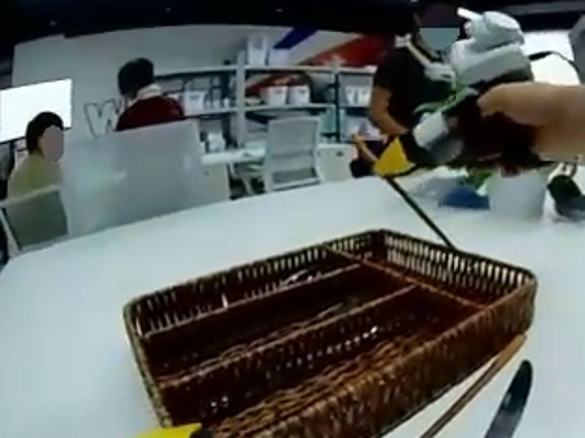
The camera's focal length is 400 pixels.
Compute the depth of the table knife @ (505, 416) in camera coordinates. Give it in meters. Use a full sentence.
The distance from the camera to the table knife @ (505, 416) comes out to 0.220 m.
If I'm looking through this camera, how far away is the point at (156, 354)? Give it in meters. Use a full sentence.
Along the camera's viewing axis, the point at (156, 354) is 0.318 m out.
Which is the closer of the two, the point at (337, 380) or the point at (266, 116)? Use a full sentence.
Of the point at (337, 380) and the point at (266, 116), the lower depth value goes to the point at (337, 380).
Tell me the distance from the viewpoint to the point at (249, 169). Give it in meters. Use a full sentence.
From the viewpoint of this photo, the point at (249, 169) is 3.045 m away.
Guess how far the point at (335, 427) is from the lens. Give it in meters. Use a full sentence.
The point at (335, 427) has a depth from the camera of 0.208 m.
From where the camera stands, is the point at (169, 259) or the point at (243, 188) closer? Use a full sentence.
Between the point at (243, 188) and the point at (169, 259), the nearer to the camera turns out to be the point at (169, 259).
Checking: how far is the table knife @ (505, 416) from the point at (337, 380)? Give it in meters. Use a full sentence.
The actual distance between the table knife @ (505, 416) and the point at (337, 380) is close to 0.132 m.
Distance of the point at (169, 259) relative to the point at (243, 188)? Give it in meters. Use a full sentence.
The actual distance between the point at (243, 188) and the point at (169, 259) is close to 2.566 m.
